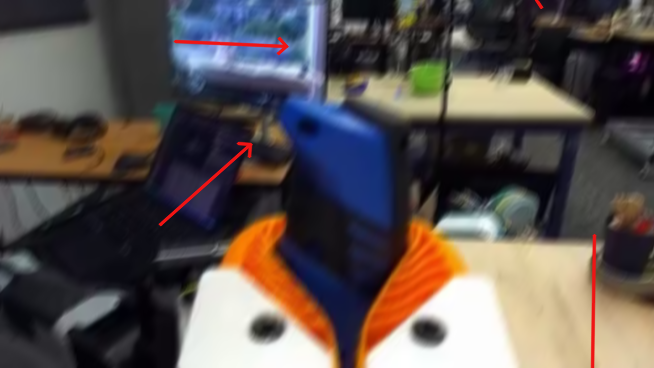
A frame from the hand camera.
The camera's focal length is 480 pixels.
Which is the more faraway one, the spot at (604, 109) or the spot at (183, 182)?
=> spot at (604, 109)
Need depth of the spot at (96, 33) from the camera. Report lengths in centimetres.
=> 319
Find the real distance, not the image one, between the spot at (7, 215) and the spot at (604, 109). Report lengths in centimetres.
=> 479
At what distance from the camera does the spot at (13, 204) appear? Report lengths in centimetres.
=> 257
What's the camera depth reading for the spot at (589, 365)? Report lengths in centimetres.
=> 59
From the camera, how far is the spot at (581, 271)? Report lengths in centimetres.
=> 79
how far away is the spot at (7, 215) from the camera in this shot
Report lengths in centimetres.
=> 252
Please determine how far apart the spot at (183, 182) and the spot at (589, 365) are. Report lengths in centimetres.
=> 79
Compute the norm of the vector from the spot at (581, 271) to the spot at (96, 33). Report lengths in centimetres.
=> 328
